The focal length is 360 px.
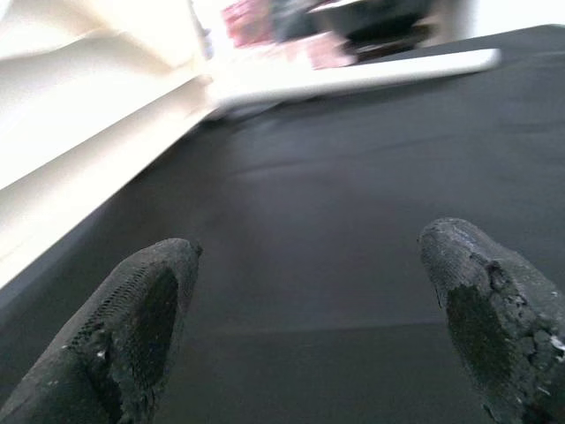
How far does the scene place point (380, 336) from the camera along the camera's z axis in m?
0.184

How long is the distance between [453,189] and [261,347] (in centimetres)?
18.7

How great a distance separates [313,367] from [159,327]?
126 millimetres

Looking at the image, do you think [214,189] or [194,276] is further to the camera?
[214,189]

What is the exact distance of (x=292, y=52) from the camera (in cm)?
118.7

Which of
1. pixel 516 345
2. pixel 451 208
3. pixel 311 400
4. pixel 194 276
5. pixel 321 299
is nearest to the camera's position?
pixel 516 345

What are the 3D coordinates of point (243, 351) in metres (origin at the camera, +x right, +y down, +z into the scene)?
(-0.021, 0.078, 0.196)

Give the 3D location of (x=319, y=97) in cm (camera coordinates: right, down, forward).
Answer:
(5.6, -16.6, 53.9)

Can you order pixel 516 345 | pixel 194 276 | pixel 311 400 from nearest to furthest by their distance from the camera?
pixel 516 345, pixel 194 276, pixel 311 400

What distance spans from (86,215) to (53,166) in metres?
0.052

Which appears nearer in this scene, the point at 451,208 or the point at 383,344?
the point at 383,344

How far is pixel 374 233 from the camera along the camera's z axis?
9.96 inches

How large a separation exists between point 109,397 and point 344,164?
12.29 inches

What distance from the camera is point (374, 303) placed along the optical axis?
202 millimetres

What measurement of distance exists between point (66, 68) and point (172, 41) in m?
0.176

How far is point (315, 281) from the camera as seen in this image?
22.8 centimetres

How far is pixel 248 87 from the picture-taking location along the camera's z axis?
0.534 metres

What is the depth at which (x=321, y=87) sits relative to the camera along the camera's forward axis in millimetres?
512

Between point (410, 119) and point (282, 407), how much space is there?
337 millimetres

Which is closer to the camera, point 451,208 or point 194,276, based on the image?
point 194,276

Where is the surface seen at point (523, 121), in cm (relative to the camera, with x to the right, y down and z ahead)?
(22.8, -8.2, 33.7)

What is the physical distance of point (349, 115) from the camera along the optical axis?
45.8 cm

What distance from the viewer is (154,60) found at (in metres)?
0.422
